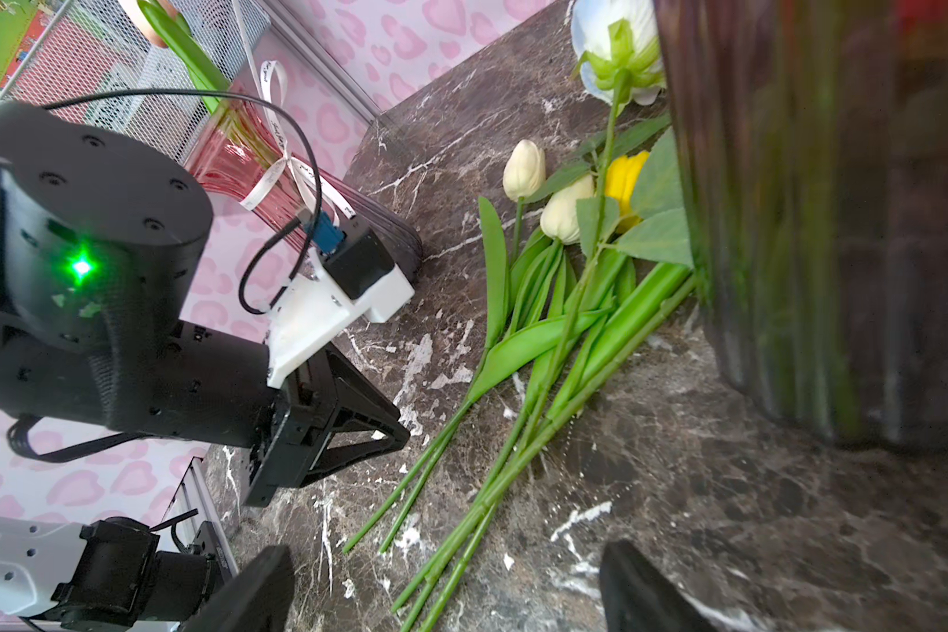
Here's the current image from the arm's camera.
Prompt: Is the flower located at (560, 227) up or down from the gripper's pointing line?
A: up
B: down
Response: A

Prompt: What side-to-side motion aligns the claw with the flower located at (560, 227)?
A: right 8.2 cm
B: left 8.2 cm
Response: A

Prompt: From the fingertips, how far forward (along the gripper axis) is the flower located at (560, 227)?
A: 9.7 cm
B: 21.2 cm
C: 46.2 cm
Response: B

